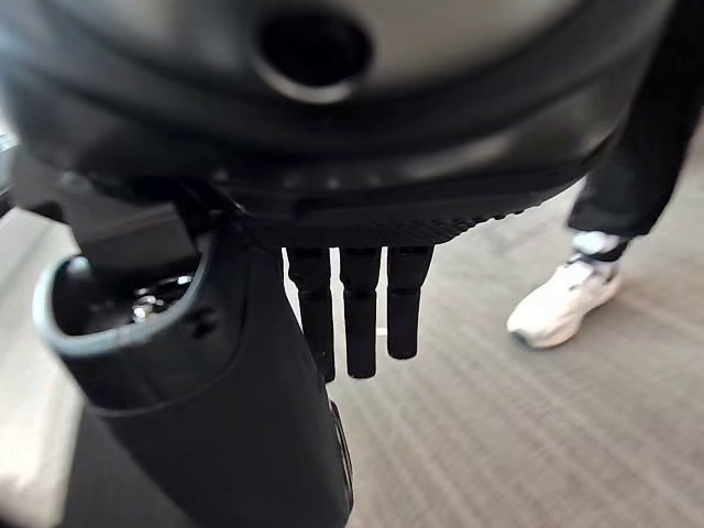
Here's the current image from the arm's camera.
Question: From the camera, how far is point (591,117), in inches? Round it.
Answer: The depth is 2in.

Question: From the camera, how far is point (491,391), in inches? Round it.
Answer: The depth is 24in.

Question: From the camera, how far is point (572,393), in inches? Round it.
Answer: The depth is 22in.

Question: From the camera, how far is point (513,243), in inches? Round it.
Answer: The depth is 34in.

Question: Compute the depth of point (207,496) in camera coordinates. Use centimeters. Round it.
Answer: Roughly 6cm from the viewpoint.

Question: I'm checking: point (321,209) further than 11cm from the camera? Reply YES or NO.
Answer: NO

